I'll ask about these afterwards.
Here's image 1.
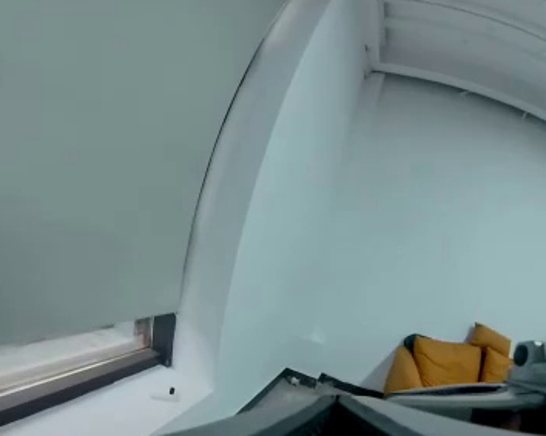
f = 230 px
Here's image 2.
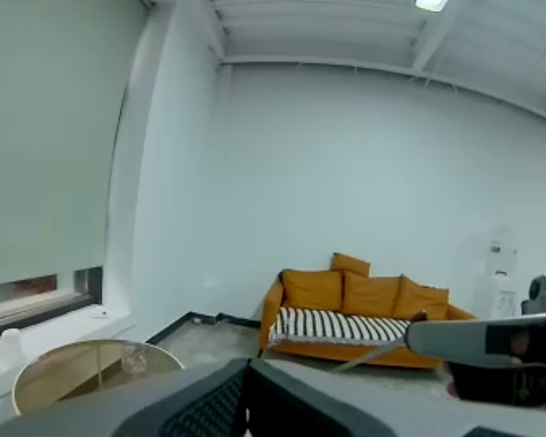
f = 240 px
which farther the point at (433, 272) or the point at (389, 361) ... The point at (433, 272).
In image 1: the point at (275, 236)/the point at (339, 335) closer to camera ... The point at (275, 236).
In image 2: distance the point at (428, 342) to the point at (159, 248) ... 1743 millimetres.
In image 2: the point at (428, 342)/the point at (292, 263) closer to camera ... The point at (428, 342).
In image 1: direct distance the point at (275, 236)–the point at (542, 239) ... 1992 millimetres.
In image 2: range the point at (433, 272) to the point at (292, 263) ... 1382 millimetres.
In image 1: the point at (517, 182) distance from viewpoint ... 1248 millimetres.
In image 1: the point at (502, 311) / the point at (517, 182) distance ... 1049 millimetres.
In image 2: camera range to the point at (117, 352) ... 857 millimetres.
